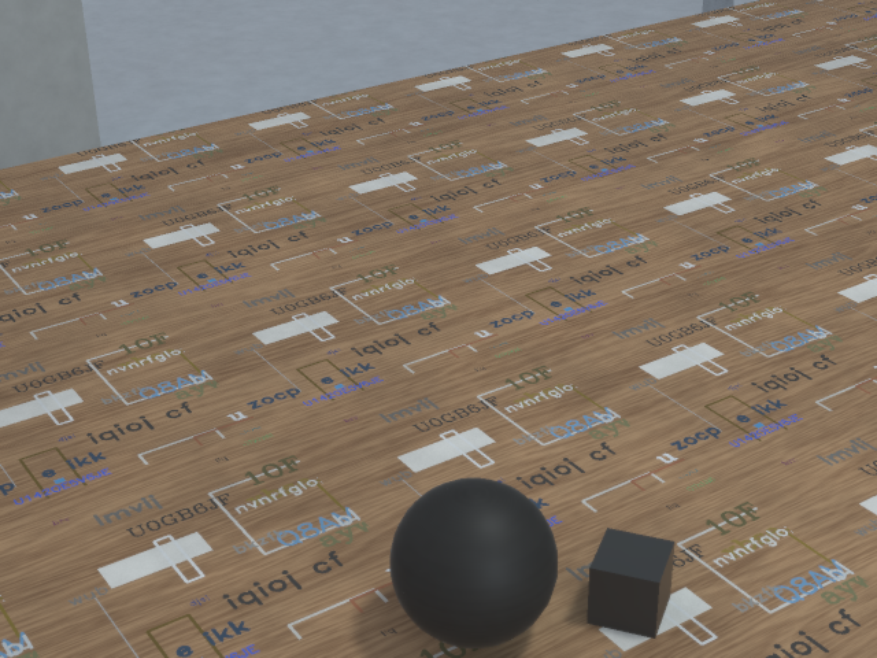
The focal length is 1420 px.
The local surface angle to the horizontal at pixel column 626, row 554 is 0 deg.
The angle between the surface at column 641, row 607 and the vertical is 0 deg.
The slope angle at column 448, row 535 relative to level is 37 deg.
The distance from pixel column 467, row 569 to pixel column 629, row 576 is 2.9 in.
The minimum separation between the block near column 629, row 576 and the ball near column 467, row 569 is 0.5 in.
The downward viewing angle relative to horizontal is 28 deg.
